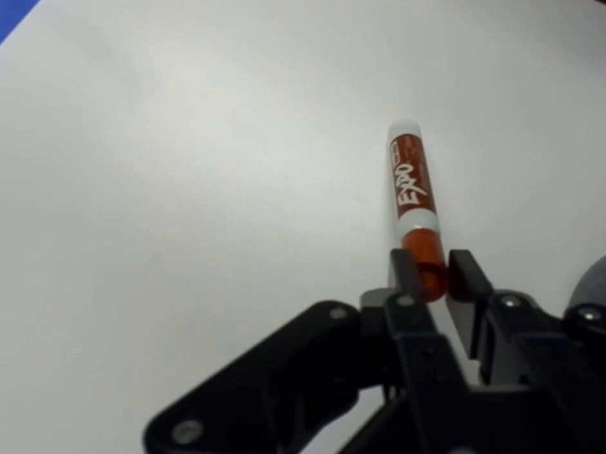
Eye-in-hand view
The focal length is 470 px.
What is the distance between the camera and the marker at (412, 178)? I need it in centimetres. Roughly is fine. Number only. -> 21
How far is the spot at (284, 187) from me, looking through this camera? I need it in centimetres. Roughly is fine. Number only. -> 26
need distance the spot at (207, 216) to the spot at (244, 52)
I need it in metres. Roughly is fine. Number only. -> 0.10
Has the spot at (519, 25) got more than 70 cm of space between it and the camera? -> No.
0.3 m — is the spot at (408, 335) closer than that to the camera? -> Yes.
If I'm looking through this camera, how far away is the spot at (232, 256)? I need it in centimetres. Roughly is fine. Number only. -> 25
